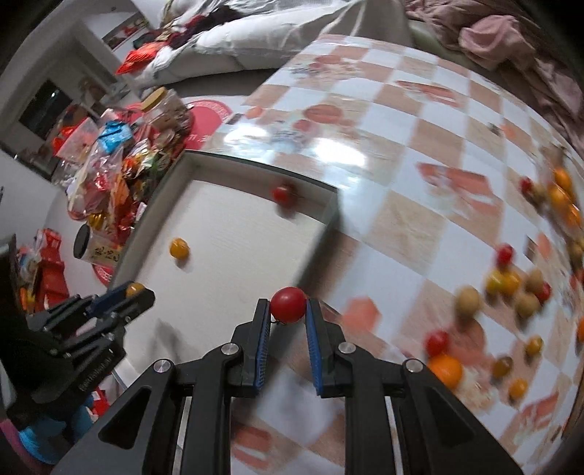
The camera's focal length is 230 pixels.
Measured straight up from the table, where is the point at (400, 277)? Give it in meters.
0.00 m.
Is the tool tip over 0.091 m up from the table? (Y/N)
N.
